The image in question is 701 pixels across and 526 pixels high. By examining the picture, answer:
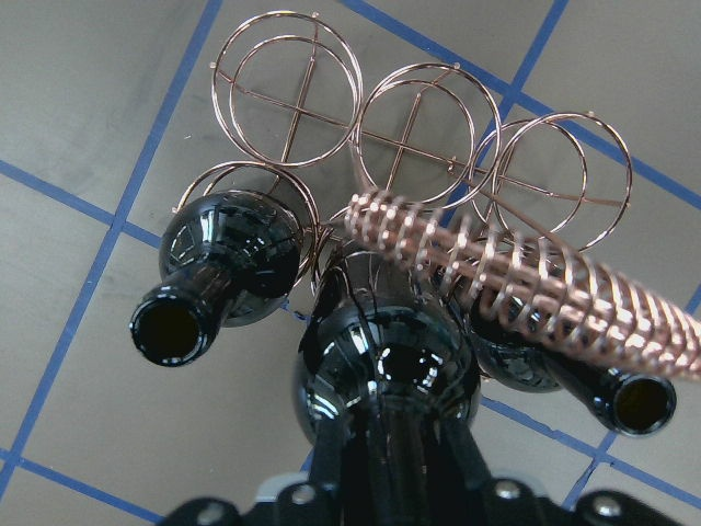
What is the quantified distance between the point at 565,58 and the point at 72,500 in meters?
0.57

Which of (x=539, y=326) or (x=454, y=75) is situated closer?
(x=539, y=326)

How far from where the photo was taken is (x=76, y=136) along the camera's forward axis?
15.73 inches

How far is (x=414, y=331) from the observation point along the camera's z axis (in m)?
0.18

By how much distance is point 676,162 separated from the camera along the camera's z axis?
421 millimetres

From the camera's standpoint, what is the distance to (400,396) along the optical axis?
6.27 inches

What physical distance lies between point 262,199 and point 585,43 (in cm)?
30.1

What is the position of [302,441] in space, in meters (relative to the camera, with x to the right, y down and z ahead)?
(-0.049, 0.164, 0.458)

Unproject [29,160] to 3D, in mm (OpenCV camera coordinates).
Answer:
(-262, -79, 402)

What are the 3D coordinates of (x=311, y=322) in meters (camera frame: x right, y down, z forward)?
(-0.019, 0.026, 0.210)

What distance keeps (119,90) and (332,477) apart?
376 mm

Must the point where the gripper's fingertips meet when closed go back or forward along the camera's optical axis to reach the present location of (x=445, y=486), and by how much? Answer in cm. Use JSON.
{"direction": "back", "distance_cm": 4.0}

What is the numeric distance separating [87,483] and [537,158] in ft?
1.61

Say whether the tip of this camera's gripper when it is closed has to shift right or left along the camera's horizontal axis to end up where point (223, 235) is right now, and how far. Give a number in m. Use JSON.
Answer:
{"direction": "left", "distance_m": 0.074}

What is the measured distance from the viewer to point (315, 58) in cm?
39.5

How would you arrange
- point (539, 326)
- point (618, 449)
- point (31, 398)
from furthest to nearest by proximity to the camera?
1. point (618, 449)
2. point (31, 398)
3. point (539, 326)

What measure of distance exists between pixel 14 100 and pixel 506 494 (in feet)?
1.47

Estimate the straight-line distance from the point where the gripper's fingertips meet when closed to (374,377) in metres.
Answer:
0.02

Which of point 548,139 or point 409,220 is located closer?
point 409,220

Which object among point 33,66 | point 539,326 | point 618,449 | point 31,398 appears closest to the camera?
point 539,326

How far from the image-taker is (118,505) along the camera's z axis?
46.4cm

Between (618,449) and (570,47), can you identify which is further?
(618,449)

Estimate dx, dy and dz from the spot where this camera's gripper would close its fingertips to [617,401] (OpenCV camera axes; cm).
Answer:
(8.5, -0.8, 2.5)

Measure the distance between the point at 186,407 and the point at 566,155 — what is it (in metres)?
0.39

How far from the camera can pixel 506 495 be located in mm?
110

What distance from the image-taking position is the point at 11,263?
41.7 centimetres

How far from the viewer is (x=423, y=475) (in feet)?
0.42
